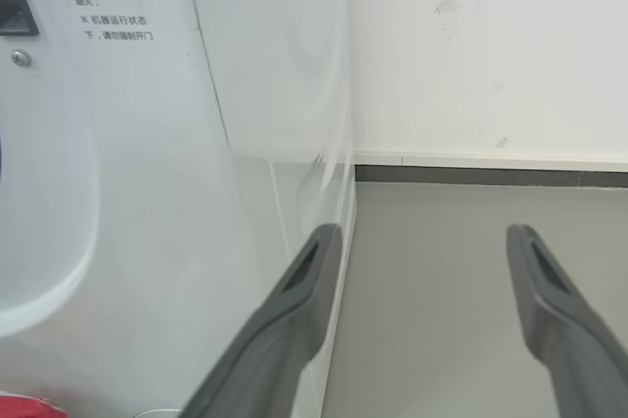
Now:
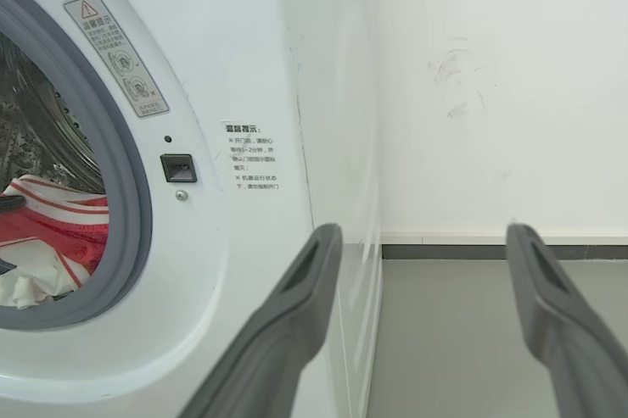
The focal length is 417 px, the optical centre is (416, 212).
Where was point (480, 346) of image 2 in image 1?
[461, 277]
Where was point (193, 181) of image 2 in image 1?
[33, 34]
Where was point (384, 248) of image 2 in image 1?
[358, 168]
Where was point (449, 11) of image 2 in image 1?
out of view
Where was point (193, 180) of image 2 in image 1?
[32, 32]
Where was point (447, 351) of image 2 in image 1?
[424, 282]
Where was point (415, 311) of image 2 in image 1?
[391, 238]
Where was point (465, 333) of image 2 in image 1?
[445, 263]
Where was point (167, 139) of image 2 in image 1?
out of view
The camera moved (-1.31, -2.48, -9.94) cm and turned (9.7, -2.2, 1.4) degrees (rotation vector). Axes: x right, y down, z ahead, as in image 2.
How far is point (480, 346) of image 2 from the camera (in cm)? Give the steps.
In image 1: (461, 277)
Lens distortion: small
Corrected for the turn = (461, 277) rotated by (-9.7, 2.2, -1.4) degrees = (482, 351)
Shift in y = 351 − 346 = 5 px, too small to triangulate
Depth by eye ≈ 79.1 cm
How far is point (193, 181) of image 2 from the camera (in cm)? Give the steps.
In image 1: (33, 34)
Lens distortion: too large to triangulate
Depth by eye ≈ 31.1 cm
